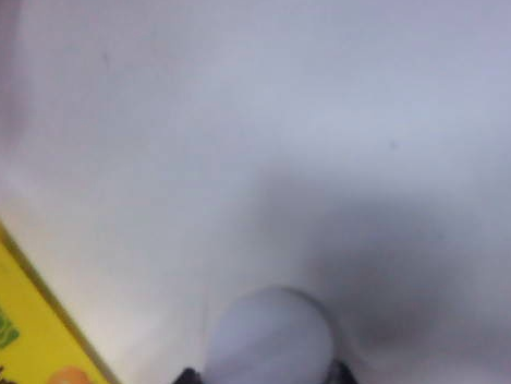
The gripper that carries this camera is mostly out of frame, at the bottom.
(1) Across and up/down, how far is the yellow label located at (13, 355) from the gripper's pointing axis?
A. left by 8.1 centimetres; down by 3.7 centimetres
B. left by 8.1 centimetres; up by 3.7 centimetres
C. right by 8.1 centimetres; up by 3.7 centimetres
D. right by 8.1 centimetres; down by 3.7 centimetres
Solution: A
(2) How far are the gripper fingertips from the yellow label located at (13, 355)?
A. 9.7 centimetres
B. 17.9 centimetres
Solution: A
